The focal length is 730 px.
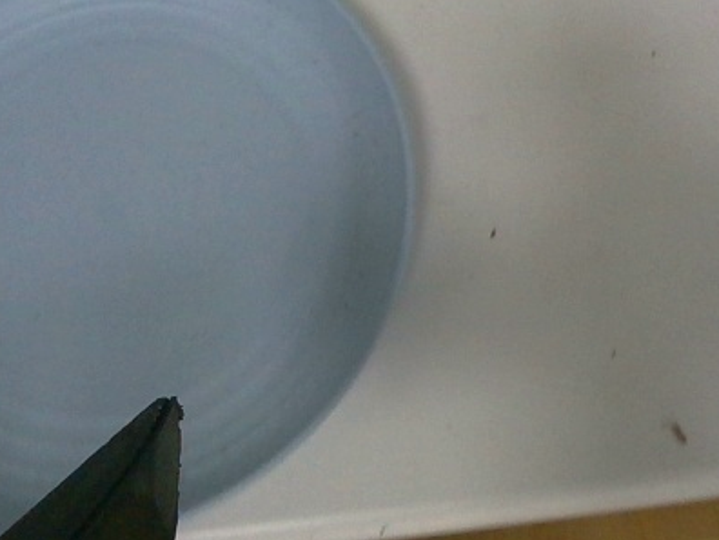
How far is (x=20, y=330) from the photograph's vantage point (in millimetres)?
258

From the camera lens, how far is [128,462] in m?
0.09

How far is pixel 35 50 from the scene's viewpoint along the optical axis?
0.943 feet

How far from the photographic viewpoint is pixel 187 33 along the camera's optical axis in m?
0.28

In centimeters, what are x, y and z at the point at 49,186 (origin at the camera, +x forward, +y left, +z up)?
(27.2, 11.5, 3.1)

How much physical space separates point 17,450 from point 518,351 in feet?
0.57

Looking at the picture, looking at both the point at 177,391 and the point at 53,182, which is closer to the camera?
the point at 177,391

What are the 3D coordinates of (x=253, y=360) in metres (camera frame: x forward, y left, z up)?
(0.250, 0.036, -0.031)

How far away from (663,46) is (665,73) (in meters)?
0.01

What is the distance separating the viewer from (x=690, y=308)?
0.828 feet

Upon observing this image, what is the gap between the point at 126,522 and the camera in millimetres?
83

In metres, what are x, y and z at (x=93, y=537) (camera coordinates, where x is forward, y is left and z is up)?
(0.077, 0.027, -0.028)

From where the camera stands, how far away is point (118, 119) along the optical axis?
0.28 m

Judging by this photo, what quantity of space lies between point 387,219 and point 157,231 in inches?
3.33

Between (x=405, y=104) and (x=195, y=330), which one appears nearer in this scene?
(x=195, y=330)

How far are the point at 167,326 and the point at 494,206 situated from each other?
0.12 meters

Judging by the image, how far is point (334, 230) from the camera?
0.26 meters

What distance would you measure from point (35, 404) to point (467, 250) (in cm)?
15.9

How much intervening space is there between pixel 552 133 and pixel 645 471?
125 millimetres

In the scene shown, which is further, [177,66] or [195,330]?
[177,66]

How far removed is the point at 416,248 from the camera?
0.860ft
